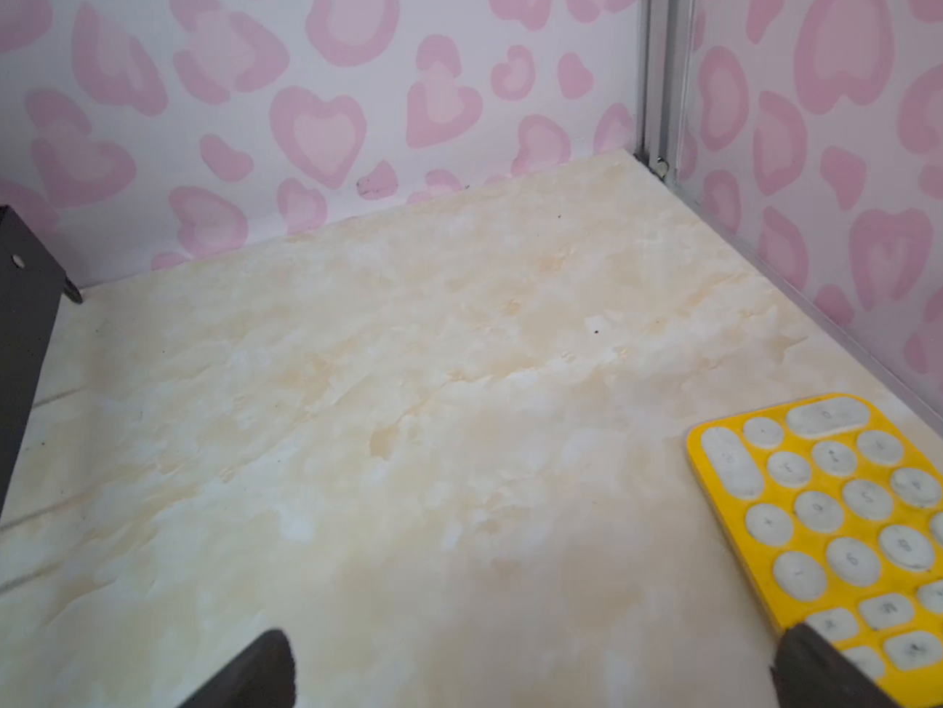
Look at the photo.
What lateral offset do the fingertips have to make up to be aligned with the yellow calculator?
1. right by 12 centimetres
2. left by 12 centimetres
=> 1
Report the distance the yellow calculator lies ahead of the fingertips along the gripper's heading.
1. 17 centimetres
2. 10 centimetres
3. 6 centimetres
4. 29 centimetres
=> 3
